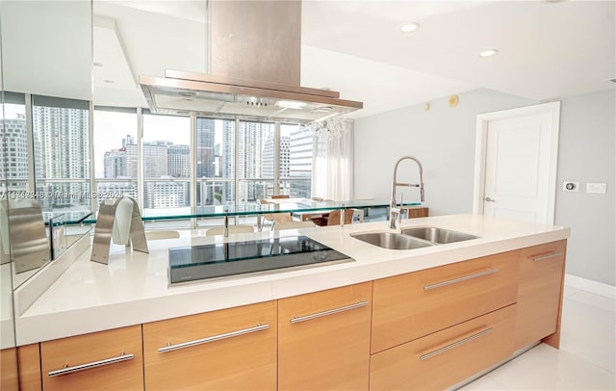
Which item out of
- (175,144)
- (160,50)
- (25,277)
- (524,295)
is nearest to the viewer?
(25,277)

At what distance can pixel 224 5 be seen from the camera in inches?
57.7

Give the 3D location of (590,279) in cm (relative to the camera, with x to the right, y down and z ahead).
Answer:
(308, 92, 329)

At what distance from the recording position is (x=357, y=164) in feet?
23.2

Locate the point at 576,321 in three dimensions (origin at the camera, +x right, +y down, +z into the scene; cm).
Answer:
(235, 110, 264)

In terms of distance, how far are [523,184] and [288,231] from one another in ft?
11.4

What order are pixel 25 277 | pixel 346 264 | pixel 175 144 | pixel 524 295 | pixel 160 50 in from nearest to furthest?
pixel 25 277
pixel 346 264
pixel 524 295
pixel 160 50
pixel 175 144

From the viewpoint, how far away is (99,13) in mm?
2348

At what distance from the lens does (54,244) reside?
1.04 metres

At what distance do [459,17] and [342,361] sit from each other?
1995mm

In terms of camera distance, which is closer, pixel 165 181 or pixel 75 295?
pixel 75 295

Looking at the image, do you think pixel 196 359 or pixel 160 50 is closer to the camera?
pixel 196 359

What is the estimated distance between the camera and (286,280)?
3.57ft

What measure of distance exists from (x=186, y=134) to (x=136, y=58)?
294 centimetres

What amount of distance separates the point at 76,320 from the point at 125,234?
627 mm

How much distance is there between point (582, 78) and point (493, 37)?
147 centimetres

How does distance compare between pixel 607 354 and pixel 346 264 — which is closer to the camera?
pixel 346 264

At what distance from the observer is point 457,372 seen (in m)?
1.61

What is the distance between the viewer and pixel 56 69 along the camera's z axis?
1040 mm

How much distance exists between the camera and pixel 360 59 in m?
3.28

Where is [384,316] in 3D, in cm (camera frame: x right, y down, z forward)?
(33, 53, 132)

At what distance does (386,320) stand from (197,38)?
2843mm

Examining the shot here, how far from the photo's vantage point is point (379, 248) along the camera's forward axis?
59.6 inches
